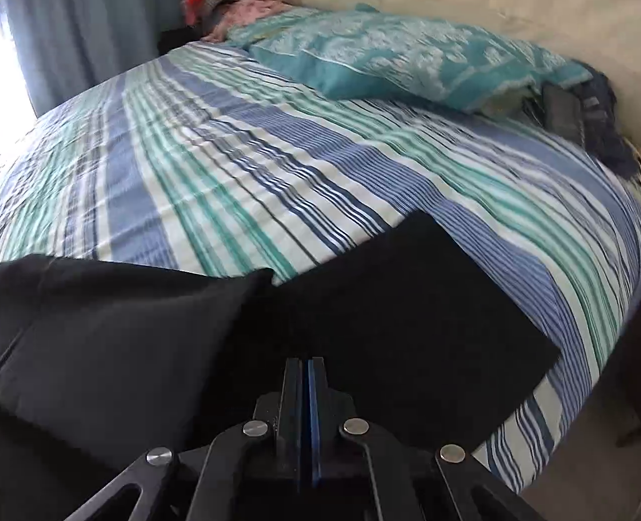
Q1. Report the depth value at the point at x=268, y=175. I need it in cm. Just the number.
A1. 27.6

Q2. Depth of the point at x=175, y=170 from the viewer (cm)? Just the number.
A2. 31.4

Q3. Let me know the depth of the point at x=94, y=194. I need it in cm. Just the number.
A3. 31.2

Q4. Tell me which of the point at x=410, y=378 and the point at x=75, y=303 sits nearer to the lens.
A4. point at x=410, y=378

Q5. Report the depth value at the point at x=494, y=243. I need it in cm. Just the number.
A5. 19.7

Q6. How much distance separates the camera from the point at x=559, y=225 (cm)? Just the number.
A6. 20.0

